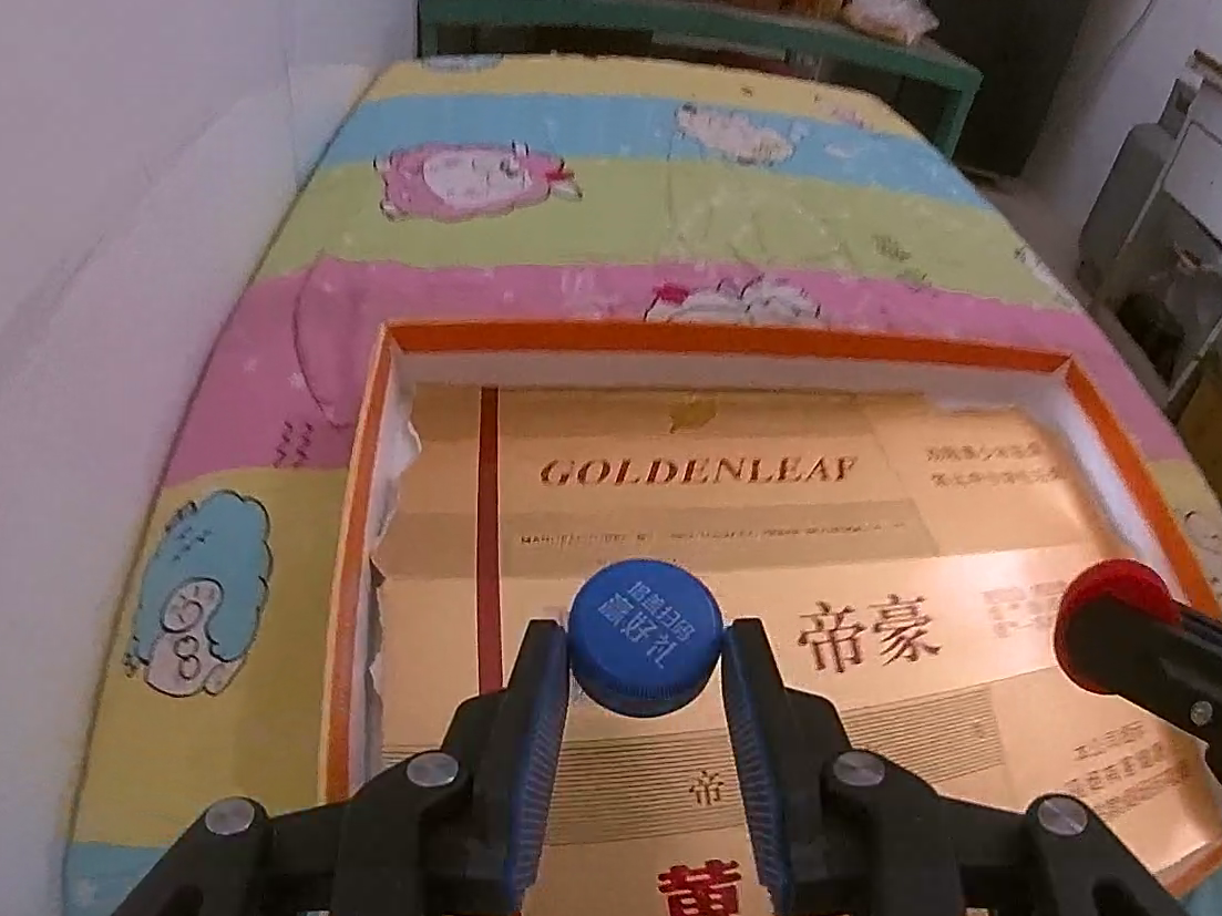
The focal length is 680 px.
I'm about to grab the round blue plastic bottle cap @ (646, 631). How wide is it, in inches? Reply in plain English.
roughly 1.1 inches
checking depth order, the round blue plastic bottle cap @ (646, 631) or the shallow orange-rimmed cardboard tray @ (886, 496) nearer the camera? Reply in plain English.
The round blue plastic bottle cap.
